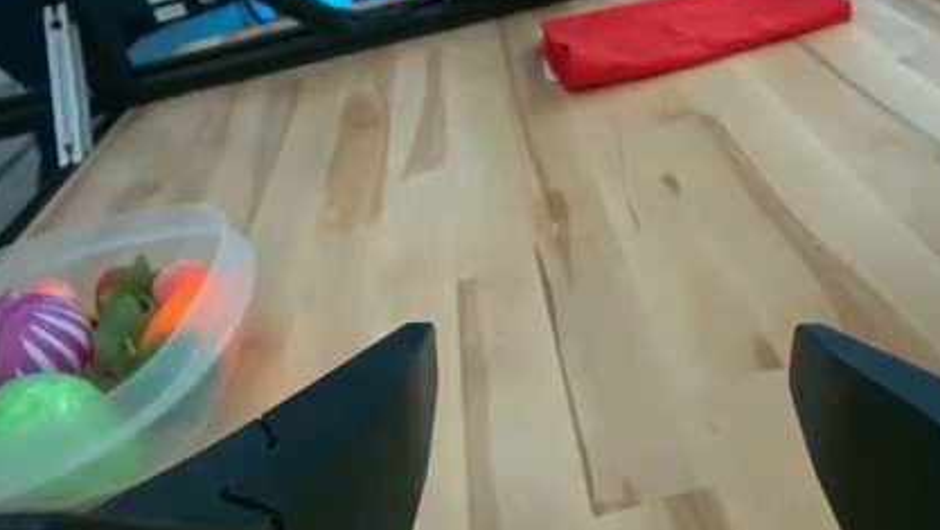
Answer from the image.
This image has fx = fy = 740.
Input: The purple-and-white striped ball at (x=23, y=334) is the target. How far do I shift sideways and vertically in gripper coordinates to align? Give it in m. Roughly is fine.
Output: Left by 0.25 m, down by 0.10 m
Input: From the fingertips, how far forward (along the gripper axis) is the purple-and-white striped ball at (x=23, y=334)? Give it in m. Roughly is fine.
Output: 0.19 m
